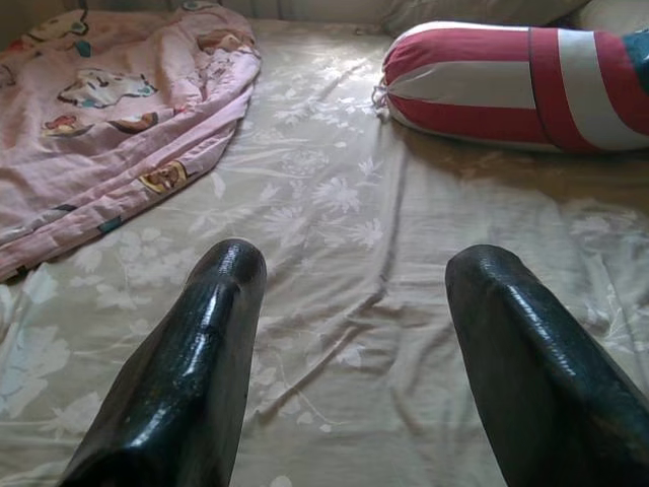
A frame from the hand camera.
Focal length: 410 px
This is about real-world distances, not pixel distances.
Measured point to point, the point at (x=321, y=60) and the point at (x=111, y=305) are 87.4 centimeters apart.
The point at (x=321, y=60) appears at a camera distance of 110.3 centimeters.
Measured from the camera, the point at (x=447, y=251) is 58.4 centimeters away.
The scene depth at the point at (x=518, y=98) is 68.5 centimeters.
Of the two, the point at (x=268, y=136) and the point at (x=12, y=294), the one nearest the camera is the point at (x=12, y=294).
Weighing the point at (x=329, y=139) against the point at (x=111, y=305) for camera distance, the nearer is the point at (x=111, y=305).
